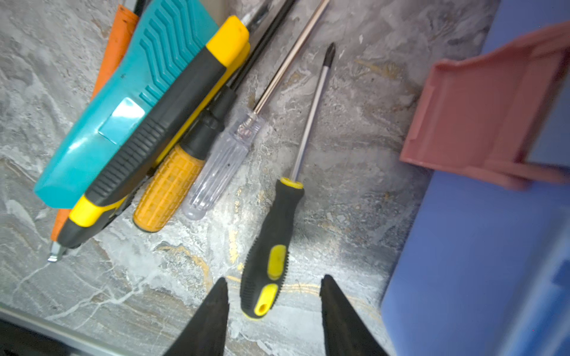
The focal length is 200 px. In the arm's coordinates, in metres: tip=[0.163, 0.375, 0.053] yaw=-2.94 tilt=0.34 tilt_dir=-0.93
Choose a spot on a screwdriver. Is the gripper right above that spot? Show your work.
Screwdriver: pixel (266, 261)
Spot straight below the gripper: (272, 270)
Gap right in the image ≈ -0.003 m
Gap up in the image ≈ 0.005 m
Image right, in the arm's axes = (cos(yaw), sin(yaw)) = (cos(-2.94), sin(-2.94)) = (-0.980, -0.200)
Image up, in the arm's axes = (-sin(yaw), cos(yaw)) = (0.200, -0.980)
Move = gap right * image right + gap up * image up = -0.003 * (-0.980, -0.200) + 0.005 * (0.200, -0.980) = (0.004, -0.004) m
Target = tip + move = (0.163, 0.375) + (0.004, -0.004) = (0.167, 0.371) m
Length of the move = sqrt(0.004^2 + (-0.004)^2) = 0.006 m
Lined up (within 0.02 m)? 0.006 < 0.02, so yes
